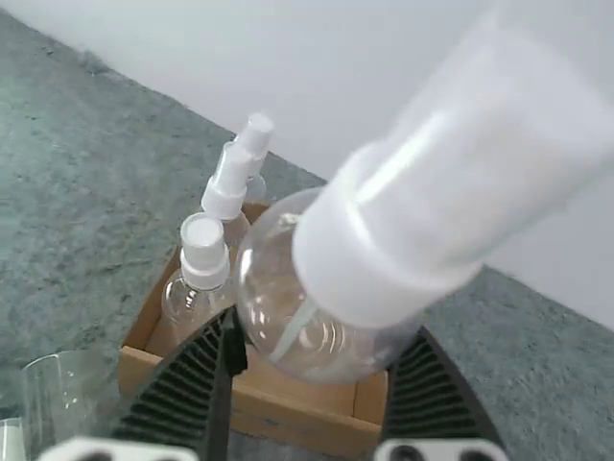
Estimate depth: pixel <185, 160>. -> 18.3 inches
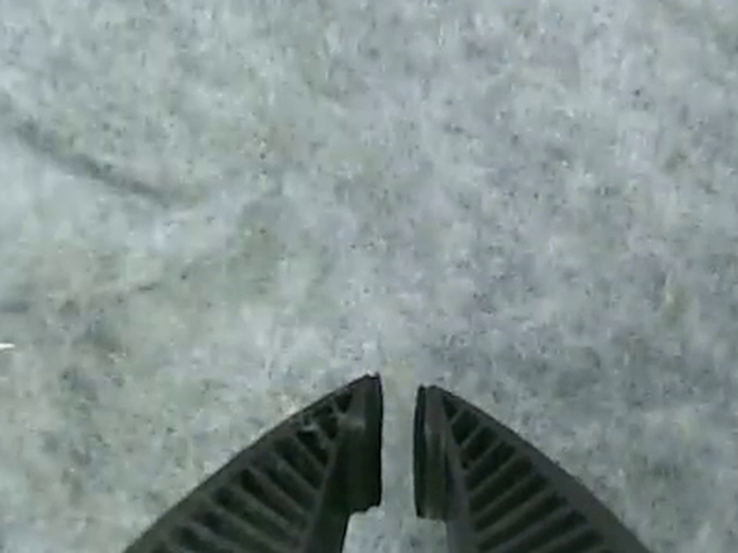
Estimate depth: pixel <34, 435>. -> 6.8 inches
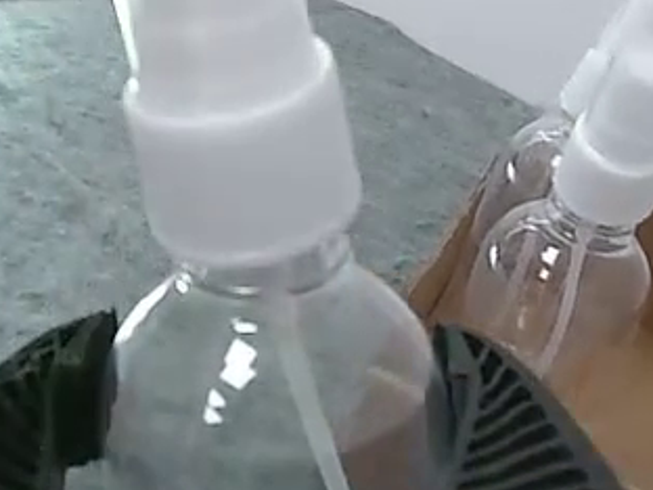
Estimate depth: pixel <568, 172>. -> 8.9 inches
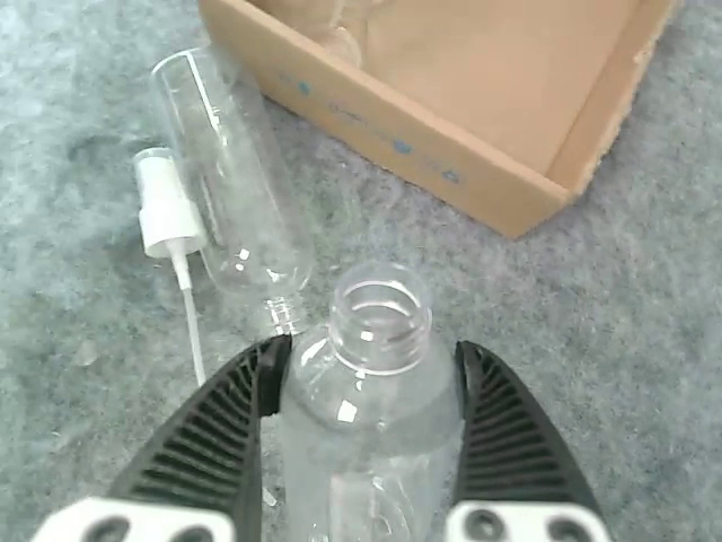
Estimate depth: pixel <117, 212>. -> 9.1 inches
